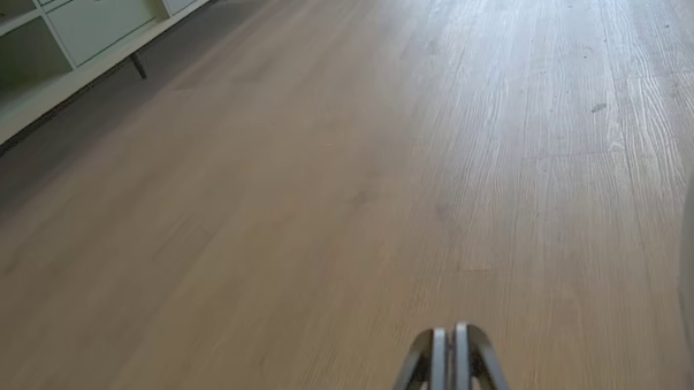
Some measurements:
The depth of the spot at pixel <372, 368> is 27 inches.
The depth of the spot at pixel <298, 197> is 43 inches.
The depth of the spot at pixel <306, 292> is 33 inches.
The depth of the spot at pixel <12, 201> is 58 inches.
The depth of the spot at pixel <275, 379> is 28 inches.
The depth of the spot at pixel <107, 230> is 47 inches.
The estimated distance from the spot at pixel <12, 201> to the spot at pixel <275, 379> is 41 inches.
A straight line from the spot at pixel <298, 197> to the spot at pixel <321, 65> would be 27 inches long.
